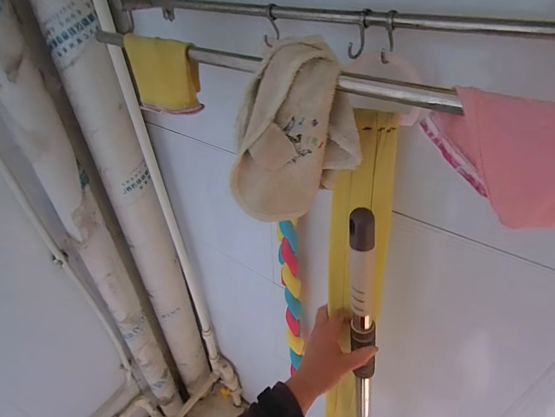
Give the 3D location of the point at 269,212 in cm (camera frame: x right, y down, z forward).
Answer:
(-0.8, 0.4, 31.5)

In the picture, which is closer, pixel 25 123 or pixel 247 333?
pixel 25 123

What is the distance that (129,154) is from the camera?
2.218ft

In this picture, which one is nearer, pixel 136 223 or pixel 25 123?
pixel 25 123

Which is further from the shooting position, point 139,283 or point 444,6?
point 139,283

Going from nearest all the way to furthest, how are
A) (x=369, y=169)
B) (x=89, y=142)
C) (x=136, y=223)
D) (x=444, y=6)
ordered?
(x=369, y=169)
(x=444, y=6)
(x=89, y=142)
(x=136, y=223)

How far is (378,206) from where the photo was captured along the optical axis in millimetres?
393

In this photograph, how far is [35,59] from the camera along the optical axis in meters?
0.532

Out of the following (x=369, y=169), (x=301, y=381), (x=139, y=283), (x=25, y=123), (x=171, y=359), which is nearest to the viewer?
(x=369, y=169)

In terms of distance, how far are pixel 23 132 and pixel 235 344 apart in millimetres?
957

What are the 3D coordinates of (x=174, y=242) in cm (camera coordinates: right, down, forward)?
(-27.8, 9.2, 86.8)

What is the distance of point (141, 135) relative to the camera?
26.17 inches

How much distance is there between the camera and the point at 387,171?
0.370 metres

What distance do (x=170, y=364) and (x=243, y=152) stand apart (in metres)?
1.138

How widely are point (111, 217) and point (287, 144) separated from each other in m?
0.641

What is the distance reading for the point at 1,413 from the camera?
827mm

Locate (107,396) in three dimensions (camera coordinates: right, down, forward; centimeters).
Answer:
(-55.6, 61.1, 104.6)

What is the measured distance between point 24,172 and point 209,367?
0.941 meters

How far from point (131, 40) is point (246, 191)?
0.828ft

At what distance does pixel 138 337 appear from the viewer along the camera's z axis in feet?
3.122

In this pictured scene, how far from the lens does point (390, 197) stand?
1.256 feet

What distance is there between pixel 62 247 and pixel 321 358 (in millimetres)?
665

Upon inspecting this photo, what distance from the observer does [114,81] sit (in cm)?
59.0
